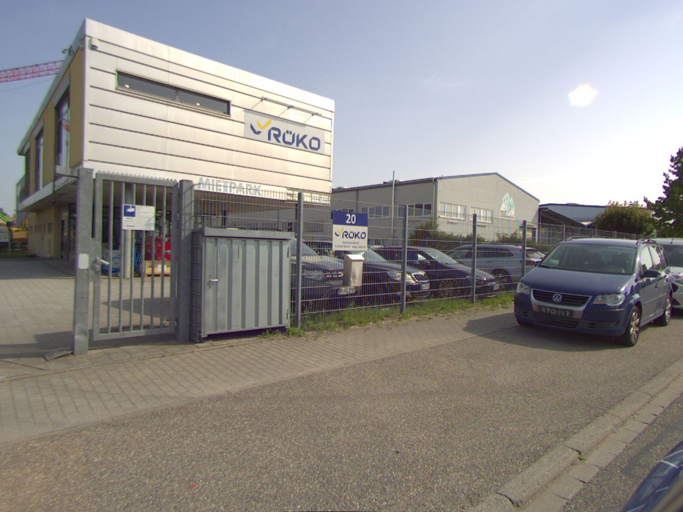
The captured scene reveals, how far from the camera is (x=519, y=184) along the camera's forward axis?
152 ft

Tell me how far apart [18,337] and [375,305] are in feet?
19.0

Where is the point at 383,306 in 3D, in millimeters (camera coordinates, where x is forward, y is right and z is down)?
(8810, 878, 1007)

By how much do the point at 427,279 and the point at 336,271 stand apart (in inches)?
103

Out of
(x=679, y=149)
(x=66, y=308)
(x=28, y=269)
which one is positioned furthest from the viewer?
(x=28, y=269)

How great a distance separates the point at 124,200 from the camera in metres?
5.21

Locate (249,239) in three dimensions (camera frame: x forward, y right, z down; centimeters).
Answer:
(693, -151, -26)

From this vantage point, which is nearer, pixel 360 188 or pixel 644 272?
pixel 644 272

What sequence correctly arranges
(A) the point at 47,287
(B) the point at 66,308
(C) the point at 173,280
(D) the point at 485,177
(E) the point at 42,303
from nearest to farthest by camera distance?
(C) the point at 173,280
(B) the point at 66,308
(E) the point at 42,303
(A) the point at 47,287
(D) the point at 485,177

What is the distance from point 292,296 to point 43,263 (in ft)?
61.6

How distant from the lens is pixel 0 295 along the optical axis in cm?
986

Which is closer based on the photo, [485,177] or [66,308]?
[66,308]

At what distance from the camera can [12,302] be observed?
8.87m

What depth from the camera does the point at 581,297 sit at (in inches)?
255

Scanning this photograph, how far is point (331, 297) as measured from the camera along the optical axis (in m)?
7.07

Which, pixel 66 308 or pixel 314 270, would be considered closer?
pixel 314 270

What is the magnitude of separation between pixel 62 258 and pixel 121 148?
44.7ft

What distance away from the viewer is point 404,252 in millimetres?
8251

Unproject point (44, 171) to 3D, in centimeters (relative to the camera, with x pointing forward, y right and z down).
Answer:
(2010, -1431, -393)

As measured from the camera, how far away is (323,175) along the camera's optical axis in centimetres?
1924

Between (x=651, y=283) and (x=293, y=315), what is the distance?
5870mm

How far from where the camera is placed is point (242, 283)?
5.90 m

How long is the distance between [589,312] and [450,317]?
229cm
